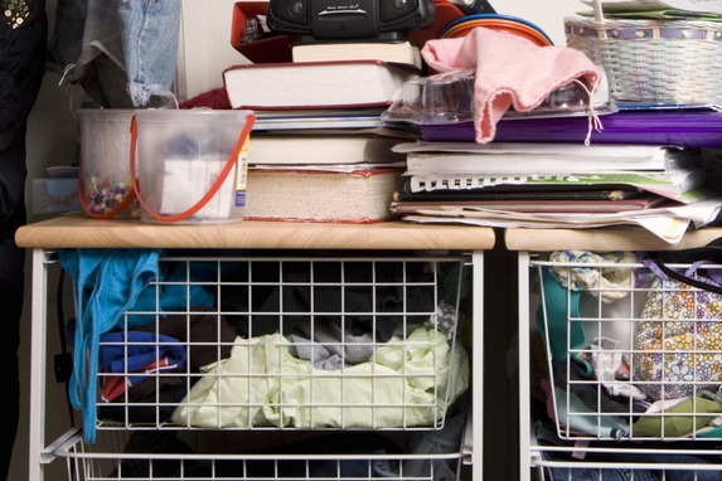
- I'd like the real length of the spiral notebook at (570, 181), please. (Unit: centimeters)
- 28.6 cm
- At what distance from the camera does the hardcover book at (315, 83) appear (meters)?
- 1.482 m
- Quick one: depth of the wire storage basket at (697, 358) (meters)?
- 1.436 m
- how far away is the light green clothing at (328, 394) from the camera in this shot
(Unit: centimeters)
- 145.3 cm
